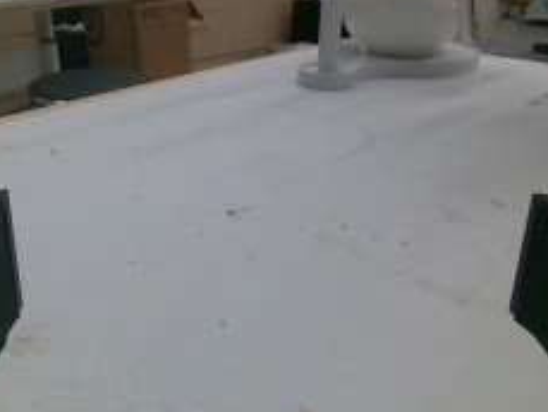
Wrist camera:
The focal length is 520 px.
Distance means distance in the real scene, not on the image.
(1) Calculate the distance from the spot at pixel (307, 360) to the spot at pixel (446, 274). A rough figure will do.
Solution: approximately 0.09 m
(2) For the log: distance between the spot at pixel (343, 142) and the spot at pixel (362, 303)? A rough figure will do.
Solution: approximately 0.19 m
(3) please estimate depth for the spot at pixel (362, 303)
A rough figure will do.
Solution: approximately 0.22 m
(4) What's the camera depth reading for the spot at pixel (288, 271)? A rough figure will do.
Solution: approximately 0.23 m
